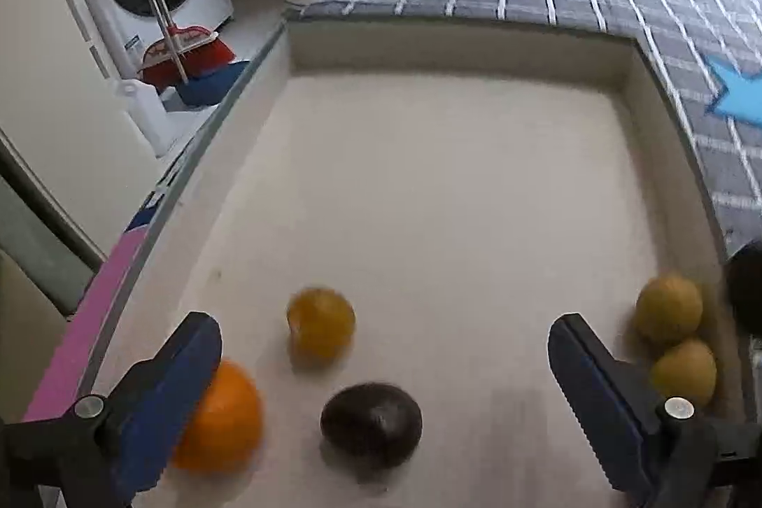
Q1. Is the width of the small yellow fruit at [318, 316] above 40 mm? (yes/no)
A1. No

Q2. How far is the small orange fruit at [222, 436] from where the picture was taken?
A2. Around 99 mm

Q3. How far away from the viewer does the small yellow fruit at [318, 316] sit?
A3. Around 127 mm

Q4. From the camera, how far is the yellow-green fruit at [684, 370]?
A4. Around 102 mm

